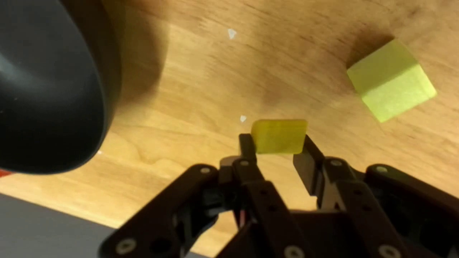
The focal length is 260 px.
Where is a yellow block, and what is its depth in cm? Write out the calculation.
Position in the image: (278, 134)
Edge pixels: (252, 136), (305, 136)
Apparent span = 305 - 252 = 53 px
Actual span ≈ 3.1 cm
Distance from the camera = focal length × actual span / apparent span = 260 × 3.1 / 53 = 15.2 cm
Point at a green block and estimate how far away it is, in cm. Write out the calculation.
Position in the image: (392, 84)
Edge pixels: (372, 53), (408, 109)
Apparent span = √((408 - 372)² + (109 - 53)²) = 67 px
Actual span ≈ 4.1 cm
Distance from the camera = focal length × actual span / apparent span = 260 × 4.1 / 67 = 15.9 cm
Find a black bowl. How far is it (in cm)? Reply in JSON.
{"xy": [61, 63], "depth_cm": 20.2}
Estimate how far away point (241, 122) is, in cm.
22.2
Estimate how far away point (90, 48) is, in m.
0.129
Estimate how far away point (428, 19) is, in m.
0.157
